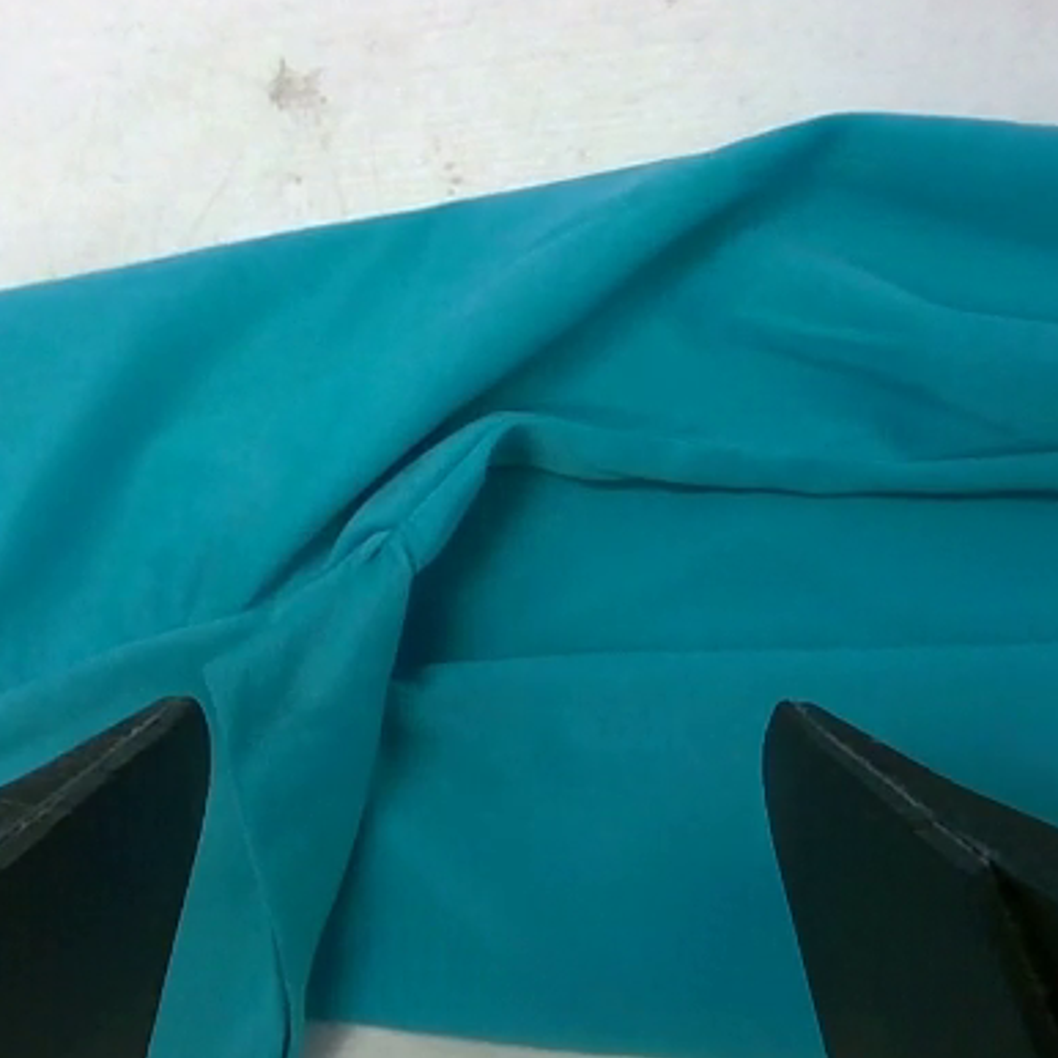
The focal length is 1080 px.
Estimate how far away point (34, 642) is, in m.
0.29
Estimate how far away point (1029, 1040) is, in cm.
7.3
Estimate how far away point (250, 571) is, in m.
0.27
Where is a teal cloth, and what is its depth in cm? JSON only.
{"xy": [938, 431], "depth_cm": 24.1}
